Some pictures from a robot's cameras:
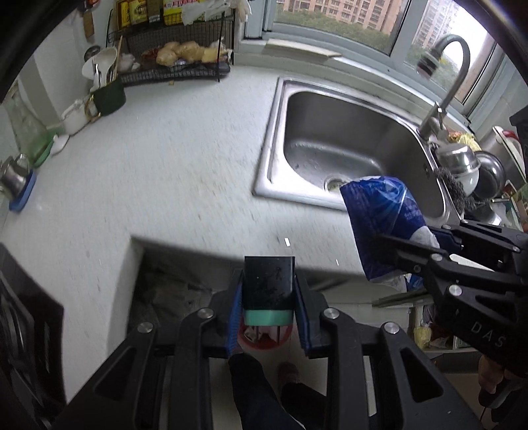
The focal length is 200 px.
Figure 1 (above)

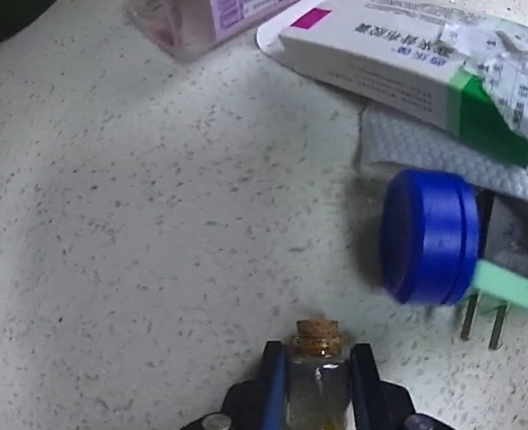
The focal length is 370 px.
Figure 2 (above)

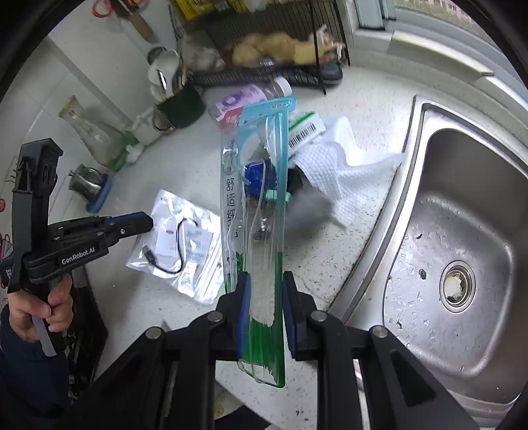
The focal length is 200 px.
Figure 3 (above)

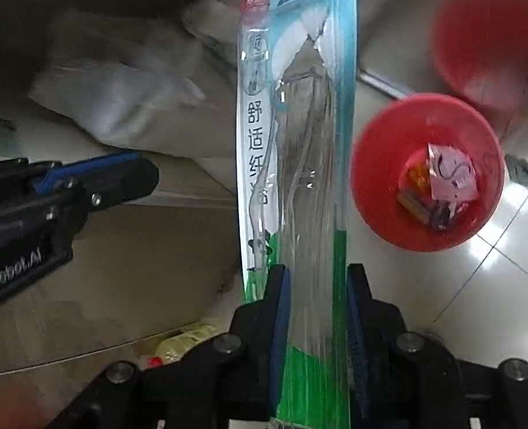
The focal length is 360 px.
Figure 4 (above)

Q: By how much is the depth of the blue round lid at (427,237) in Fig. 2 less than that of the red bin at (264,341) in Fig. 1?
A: 61.0 centimeters
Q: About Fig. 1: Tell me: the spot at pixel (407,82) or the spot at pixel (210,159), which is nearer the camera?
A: The spot at pixel (210,159)
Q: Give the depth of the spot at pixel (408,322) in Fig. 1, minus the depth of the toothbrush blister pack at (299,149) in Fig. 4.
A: 78.3 centimeters
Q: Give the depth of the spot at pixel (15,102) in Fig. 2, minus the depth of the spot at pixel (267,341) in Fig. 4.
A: 10.7 centimeters
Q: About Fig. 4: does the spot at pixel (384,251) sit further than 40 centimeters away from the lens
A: Yes
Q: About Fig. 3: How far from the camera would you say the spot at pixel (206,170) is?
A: 29.6 centimeters
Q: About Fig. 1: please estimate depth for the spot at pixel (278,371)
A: 74.5 centimeters
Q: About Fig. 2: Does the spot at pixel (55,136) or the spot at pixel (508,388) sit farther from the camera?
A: The spot at pixel (55,136)
